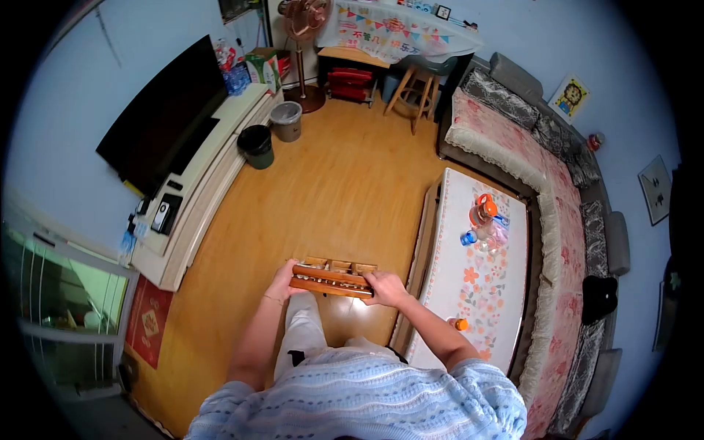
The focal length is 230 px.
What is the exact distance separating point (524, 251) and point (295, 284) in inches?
53.14

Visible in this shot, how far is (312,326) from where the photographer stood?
0.802 m

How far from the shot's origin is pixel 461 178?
1.194 m

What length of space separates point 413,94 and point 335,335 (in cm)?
207.8

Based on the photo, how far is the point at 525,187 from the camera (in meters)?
1.534

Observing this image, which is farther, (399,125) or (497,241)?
(399,125)

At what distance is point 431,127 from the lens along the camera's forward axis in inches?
72.82

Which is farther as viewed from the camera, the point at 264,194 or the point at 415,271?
the point at 264,194

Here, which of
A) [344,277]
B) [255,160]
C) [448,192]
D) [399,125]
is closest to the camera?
[344,277]

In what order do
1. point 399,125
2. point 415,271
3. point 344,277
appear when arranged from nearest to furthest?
point 344,277
point 415,271
point 399,125

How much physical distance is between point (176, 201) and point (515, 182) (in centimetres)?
251.3

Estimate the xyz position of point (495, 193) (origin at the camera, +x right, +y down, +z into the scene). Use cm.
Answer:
(98.2, -17.8, 121.6)

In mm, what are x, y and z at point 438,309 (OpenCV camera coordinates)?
(452, 428, 950)

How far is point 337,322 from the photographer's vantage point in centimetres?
125.7

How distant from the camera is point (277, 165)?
1.636 m

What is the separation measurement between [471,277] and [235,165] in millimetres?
1707

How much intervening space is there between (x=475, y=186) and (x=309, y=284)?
1.164m

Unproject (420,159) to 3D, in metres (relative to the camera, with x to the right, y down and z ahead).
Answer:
(0.629, -0.506, 1.744)

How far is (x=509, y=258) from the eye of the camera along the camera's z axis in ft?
3.494

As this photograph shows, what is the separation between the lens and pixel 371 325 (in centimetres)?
126.5

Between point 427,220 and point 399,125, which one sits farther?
point 399,125

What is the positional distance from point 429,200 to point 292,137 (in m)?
1.132

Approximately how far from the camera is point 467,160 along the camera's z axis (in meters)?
1.553
